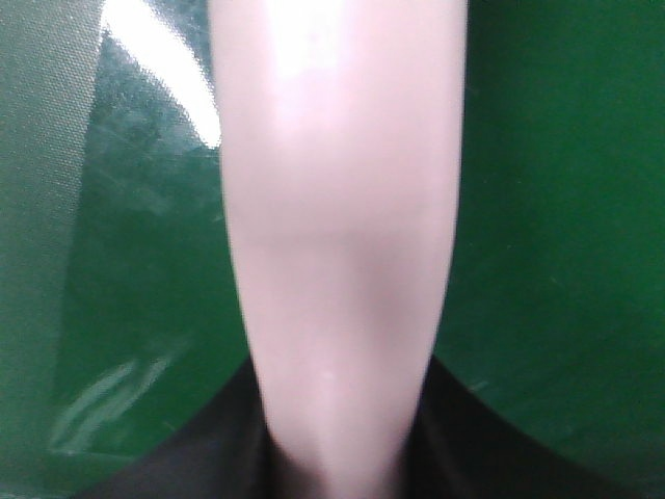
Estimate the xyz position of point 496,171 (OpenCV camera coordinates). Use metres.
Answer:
(0.063, -0.023, 0.199)

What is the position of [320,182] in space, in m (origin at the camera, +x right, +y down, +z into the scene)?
(-0.002, -0.007, 0.076)

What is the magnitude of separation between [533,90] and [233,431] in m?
0.170

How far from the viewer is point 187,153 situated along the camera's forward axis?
7.69 inches

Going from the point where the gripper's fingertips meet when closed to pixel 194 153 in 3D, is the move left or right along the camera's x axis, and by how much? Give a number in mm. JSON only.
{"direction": "left", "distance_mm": 52}

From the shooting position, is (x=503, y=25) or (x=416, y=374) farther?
(x=503, y=25)

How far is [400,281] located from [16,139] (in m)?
0.177

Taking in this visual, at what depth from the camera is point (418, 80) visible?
0.076 meters

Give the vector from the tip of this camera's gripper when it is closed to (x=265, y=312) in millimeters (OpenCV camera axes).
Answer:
(-11, -17, -37)

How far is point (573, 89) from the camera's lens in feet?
0.638

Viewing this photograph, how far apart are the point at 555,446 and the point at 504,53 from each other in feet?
0.538

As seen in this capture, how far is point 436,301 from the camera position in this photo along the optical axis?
8.9cm

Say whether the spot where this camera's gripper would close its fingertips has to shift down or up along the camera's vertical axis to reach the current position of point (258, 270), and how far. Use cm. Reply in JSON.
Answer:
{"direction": "up", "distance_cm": 2.3}

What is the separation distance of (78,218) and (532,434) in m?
0.205

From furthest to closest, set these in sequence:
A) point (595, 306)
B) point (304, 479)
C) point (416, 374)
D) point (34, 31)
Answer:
1. point (595, 306)
2. point (34, 31)
3. point (416, 374)
4. point (304, 479)

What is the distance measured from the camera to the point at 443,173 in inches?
3.23

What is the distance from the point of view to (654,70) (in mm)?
193

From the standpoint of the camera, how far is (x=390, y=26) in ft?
0.234

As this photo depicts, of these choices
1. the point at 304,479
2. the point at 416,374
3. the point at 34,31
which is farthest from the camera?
the point at 34,31

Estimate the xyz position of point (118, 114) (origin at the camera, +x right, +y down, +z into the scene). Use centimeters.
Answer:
(-8.0, -4.3, 19.3)

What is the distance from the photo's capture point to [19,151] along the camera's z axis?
0.640ft

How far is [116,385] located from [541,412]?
177mm

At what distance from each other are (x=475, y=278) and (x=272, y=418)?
14.1cm

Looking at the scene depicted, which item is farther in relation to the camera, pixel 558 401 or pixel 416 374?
pixel 558 401

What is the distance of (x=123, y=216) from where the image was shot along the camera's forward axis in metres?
0.200

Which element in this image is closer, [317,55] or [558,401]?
[317,55]

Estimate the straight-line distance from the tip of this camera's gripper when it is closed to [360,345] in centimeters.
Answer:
4.1
